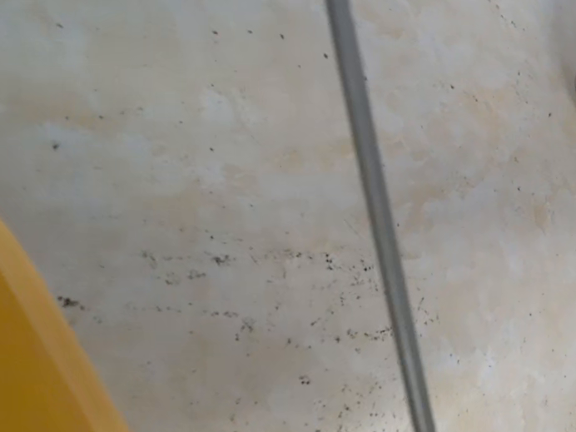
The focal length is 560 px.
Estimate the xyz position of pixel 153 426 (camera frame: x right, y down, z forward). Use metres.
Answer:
(-0.042, 0.066, 0.201)

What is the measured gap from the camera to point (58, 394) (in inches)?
5.35

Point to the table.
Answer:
[168, 117]

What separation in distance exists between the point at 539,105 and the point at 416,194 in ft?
0.60

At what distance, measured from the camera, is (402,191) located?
30.2cm

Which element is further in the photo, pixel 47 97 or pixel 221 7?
pixel 221 7

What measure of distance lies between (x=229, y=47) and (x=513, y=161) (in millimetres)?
206

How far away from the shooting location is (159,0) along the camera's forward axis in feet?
0.87

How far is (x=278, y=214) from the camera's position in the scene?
0.26 metres

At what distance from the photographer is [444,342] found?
28.1 cm

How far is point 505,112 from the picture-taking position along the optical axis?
15.24 inches

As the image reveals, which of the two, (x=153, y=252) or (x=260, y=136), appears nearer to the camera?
(x=153, y=252)

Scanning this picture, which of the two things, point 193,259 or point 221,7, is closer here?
point 193,259

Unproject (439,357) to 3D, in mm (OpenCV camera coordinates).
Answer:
(77, 68, 276)

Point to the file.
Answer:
(385, 238)

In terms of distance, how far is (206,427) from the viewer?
0.686 ft

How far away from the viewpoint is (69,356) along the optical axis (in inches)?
5.29

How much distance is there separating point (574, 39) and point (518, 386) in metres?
0.34

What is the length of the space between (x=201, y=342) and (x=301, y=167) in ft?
0.30
